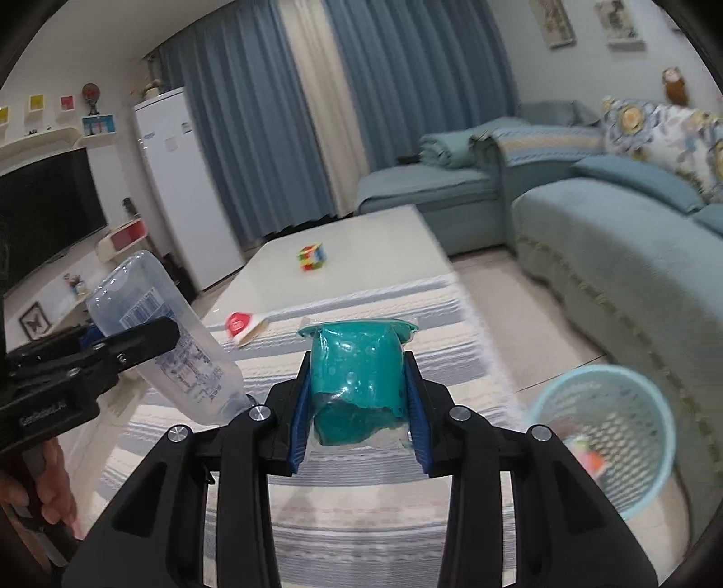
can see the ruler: No.
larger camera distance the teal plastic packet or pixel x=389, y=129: Pixel x=389, y=129.
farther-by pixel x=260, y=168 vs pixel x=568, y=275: 134cm.
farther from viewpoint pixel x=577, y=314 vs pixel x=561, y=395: Pixel x=577, y=314.
